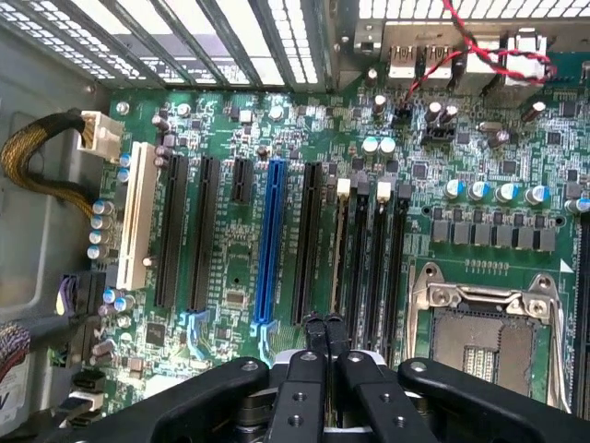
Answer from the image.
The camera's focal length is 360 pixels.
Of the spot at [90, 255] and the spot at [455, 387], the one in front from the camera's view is the spot at [455, 387].
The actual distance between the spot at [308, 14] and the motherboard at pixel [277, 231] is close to eleven centimetres.
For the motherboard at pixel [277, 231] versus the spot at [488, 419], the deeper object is the motherboard at pixel [277, 231].
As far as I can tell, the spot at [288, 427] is seven centimetres from the camera.
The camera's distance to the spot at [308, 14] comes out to fourteen centimetres.
